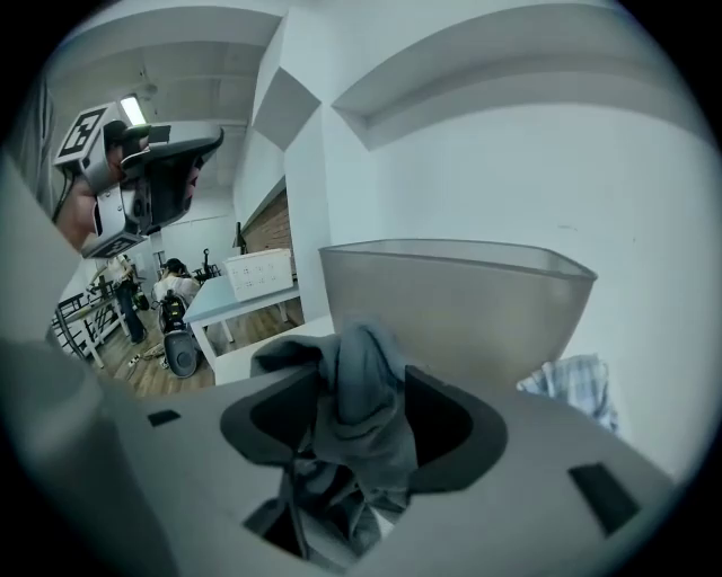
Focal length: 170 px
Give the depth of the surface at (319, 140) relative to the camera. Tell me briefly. Somewhere near 0.43 m.
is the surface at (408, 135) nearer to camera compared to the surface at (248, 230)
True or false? true
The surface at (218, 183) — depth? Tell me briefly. 3.27 m or so.
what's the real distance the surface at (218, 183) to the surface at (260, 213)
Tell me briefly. Looks like 3.38 m.
